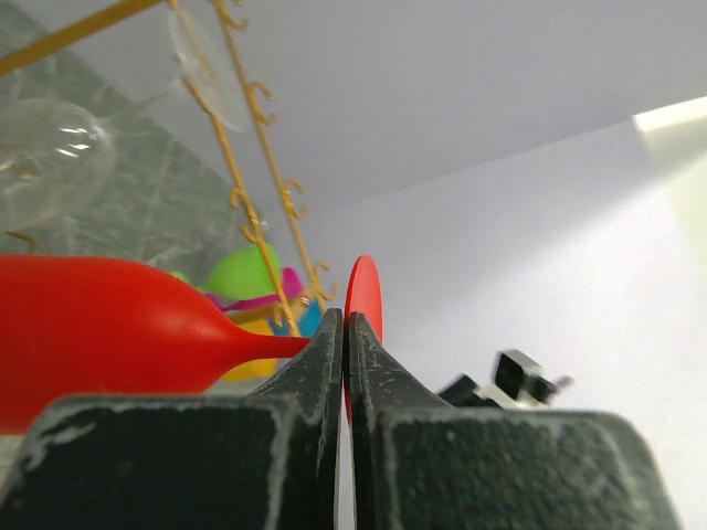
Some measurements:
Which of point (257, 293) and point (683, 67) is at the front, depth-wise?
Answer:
Point (257, 293).
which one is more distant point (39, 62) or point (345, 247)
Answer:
Point (345, 247).
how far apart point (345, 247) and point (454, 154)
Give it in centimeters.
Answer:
32.7 cm.
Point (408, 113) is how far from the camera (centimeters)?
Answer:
81.4 cm.
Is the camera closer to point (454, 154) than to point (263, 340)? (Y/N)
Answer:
N.
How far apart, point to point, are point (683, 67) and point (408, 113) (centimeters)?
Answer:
51.0 cm.
